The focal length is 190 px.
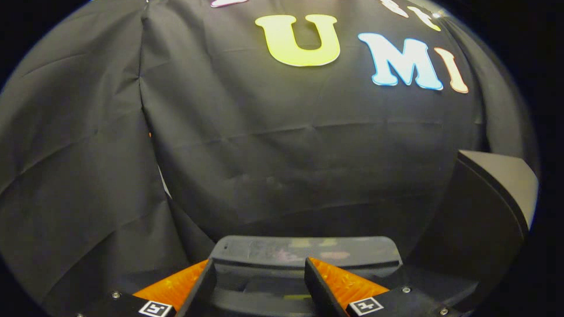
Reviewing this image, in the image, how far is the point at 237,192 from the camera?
704mm

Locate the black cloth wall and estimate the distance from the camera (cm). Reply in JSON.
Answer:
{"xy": [245, 140], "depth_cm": 67.4}

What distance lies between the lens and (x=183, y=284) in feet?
0.280

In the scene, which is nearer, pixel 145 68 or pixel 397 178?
pixel 145 68

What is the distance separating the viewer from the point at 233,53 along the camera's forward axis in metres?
0.590

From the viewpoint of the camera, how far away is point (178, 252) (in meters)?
0.560

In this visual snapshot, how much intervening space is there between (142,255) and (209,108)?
0.644 m

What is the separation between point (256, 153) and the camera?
2.271ft

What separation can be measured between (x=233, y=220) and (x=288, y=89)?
2.017 ft

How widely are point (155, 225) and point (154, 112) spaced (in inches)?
17.78

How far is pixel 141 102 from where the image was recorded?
0.515 m

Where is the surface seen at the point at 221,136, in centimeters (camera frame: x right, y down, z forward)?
(-21.0, -9.2, 64.8)

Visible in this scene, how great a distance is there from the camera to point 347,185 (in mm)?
742

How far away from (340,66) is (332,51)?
7.7cm

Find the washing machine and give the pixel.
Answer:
(303,252)

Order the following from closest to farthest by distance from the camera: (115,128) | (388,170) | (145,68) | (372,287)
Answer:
(372,287)
(115,128)
(145,68)
(388,170)

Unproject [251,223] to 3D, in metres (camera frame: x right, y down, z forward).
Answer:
(-0.121, 0.304, 0.736)

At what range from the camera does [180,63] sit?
53.9 cm

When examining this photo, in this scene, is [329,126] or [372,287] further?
[329,126]
